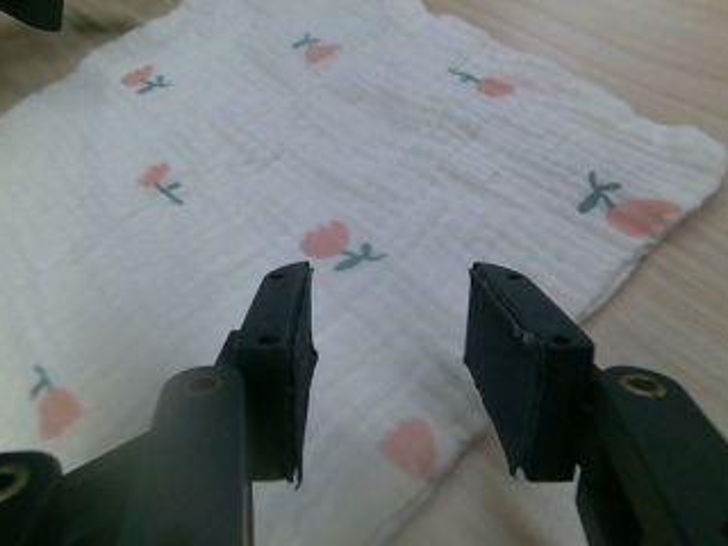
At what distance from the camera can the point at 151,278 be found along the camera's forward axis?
0.176 m

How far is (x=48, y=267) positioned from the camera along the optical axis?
19.0 centimetres

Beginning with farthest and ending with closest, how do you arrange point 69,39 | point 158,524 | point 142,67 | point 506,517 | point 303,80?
point 69,39, point 142,67, point 303,80, point 506,517, point 158,524

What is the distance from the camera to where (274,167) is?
0.195m

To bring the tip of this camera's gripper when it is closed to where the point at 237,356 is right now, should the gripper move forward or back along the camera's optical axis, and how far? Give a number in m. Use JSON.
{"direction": "back", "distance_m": 0.041}

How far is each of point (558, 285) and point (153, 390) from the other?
127 mm

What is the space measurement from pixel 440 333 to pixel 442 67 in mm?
125

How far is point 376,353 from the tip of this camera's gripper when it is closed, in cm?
3.7

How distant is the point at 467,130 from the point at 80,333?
0.159 meters

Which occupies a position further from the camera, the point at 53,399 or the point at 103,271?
the point at 103,271

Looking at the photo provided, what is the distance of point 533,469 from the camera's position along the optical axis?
77 millimetres

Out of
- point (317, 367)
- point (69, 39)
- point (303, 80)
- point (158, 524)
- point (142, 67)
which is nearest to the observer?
point (158, 524)

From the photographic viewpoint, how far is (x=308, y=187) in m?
0.184

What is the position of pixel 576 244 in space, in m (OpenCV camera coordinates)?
(0.065, -0.009, 0.154)

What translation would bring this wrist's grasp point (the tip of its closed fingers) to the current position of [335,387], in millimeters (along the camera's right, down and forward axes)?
(-13, 26, 28)

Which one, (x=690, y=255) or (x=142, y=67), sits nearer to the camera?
(x=690, y=255)

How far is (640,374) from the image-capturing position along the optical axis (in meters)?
0.071

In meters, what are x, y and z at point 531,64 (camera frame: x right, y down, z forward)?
(0.068, -0.085, 0.203)

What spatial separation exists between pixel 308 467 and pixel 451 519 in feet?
0.126

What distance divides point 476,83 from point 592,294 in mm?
104

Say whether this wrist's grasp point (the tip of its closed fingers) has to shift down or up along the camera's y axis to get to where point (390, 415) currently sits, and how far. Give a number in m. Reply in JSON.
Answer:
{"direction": "down", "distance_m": 0.032}

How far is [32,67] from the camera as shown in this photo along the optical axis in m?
0.286

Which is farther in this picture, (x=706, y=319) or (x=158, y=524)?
(x=706, y=319)

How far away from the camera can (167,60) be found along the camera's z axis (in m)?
0.258

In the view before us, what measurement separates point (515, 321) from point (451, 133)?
0.412 feet

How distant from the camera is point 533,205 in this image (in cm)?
16.5

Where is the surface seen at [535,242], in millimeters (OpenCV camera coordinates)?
(54, -10, 157)
